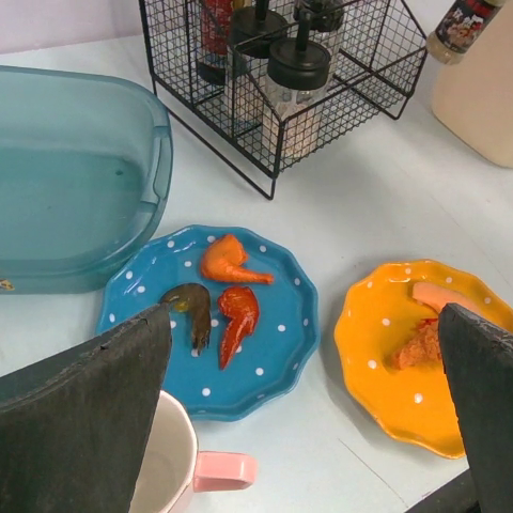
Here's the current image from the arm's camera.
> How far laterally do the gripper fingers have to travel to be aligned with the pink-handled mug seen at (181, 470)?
7.3 centimetres to the left.
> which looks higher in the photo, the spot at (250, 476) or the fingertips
The fingertips.
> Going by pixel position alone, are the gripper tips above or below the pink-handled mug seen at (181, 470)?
Above.
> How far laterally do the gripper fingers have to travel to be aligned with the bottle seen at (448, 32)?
12.8 centimetres to the right.
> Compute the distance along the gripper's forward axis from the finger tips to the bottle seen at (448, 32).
33.8 centimetres.
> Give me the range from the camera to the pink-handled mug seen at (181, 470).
26.6 centimetres.
